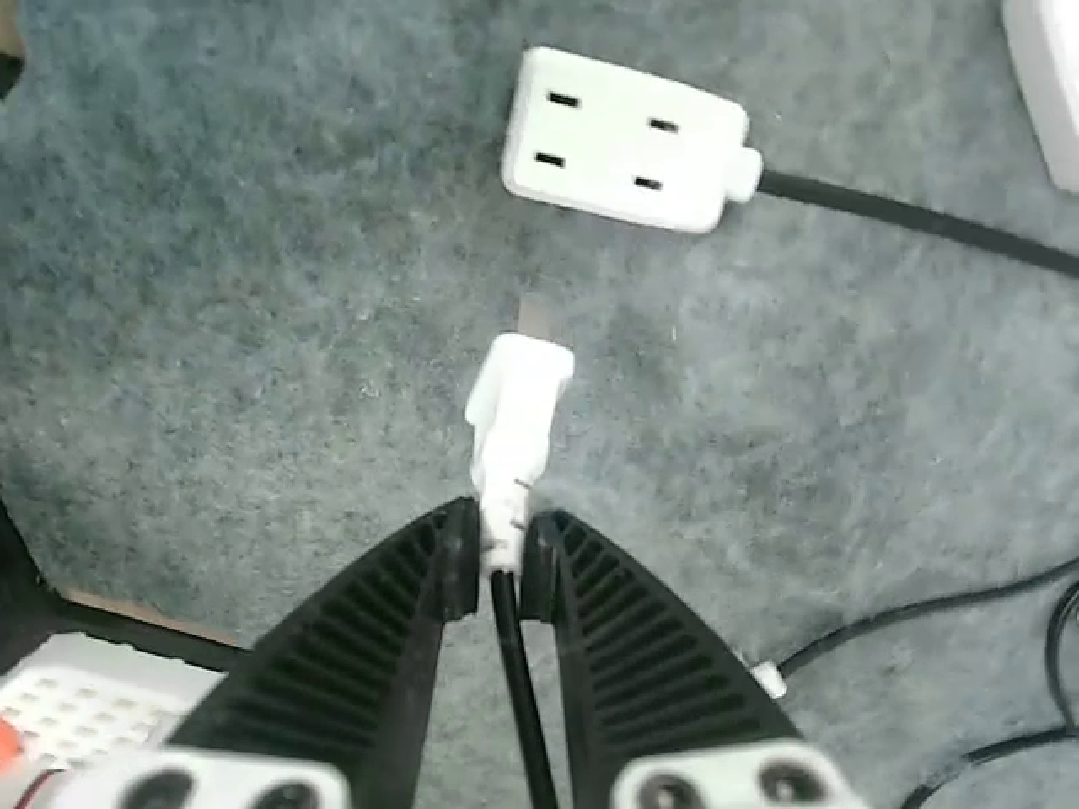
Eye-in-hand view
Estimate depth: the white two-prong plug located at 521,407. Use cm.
14.1 cm
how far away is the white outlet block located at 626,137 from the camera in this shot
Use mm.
160 mm
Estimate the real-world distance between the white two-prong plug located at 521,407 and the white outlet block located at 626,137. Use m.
0.064 m
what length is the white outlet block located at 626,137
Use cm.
5.7 cm
